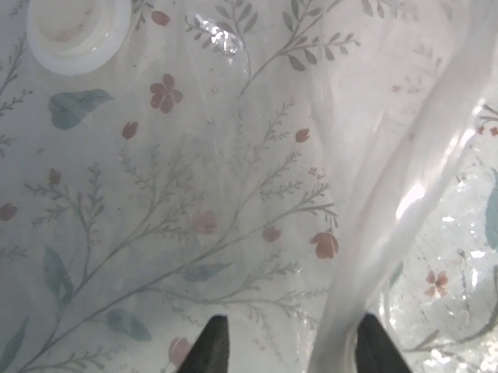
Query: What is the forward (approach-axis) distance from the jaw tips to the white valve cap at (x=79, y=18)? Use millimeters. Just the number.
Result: 112
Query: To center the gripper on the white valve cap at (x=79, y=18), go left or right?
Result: left
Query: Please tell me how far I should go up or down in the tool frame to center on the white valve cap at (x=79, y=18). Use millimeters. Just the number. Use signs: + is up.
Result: 61
